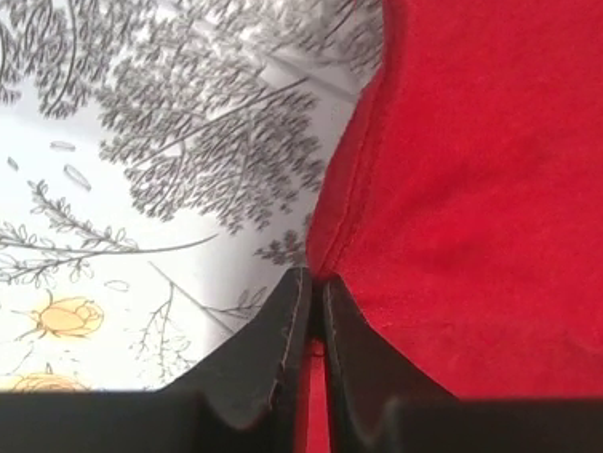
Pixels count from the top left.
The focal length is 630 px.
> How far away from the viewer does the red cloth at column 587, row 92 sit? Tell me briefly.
173 millimetres or so.
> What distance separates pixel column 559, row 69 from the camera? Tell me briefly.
It's about 169 millimetres away.
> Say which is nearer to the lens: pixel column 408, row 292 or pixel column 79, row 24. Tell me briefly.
That would be pixel column 79, row 24.
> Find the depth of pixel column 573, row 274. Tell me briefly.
Around 203 millimetres.
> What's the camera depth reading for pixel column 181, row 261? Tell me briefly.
Approximately 189 millimetres.
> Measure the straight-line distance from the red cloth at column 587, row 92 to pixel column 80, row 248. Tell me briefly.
Somewhere around 151 millimetres.
